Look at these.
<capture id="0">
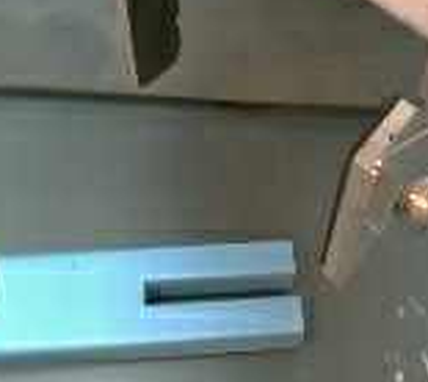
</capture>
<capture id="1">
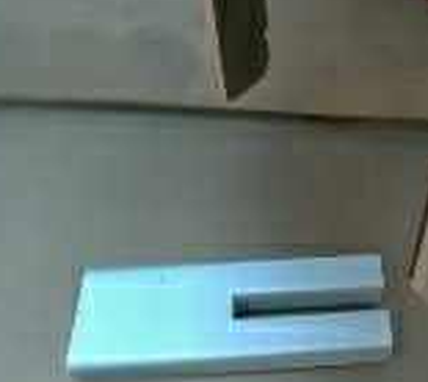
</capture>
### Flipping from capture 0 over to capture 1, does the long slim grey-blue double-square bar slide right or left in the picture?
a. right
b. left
a. right

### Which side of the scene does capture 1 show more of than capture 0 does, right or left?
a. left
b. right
a. left

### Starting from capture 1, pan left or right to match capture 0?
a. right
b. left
a. right

